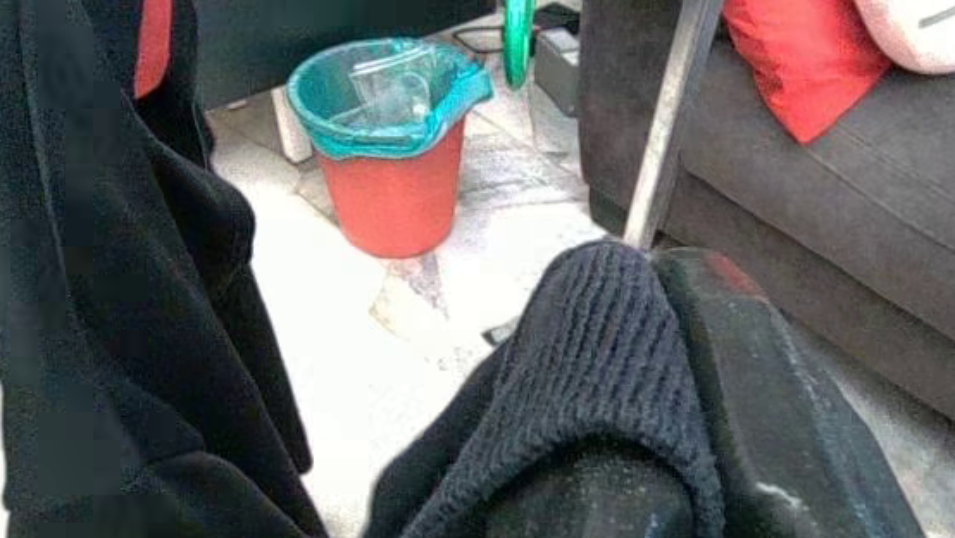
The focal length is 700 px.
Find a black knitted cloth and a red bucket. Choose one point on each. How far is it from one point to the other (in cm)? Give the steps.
Black knitted cloth: at (593, 362), depth ≈ 6.3 cm
Red bucket: at (393, 206), depth ≈ 97.7 cm
Gap across the image ≈ 24.2 cm
Depth gap = 97.7 − 6.3 = 91.4 cm
Straight-line distance = √(gap across the image² + depth gap²) = √(24.2² + 91.4²) = 94.5 cm
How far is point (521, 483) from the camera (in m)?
0.06
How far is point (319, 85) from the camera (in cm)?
102.1
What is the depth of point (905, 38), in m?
0.66
